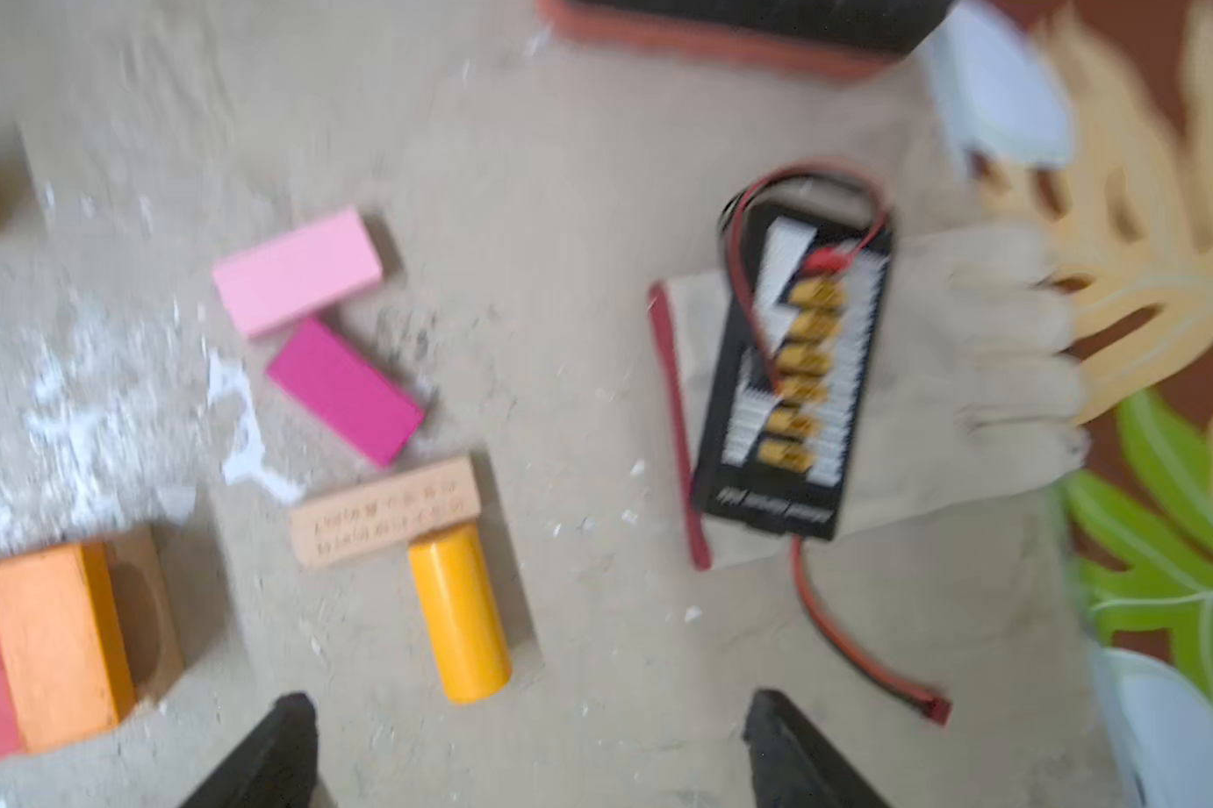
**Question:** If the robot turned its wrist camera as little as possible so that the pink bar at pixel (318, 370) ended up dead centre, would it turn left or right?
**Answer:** left

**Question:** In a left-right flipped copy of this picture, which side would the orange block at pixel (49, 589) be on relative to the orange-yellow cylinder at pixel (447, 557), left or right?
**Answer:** right

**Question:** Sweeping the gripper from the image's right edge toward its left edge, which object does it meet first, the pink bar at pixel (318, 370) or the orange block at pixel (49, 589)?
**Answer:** the pink bar

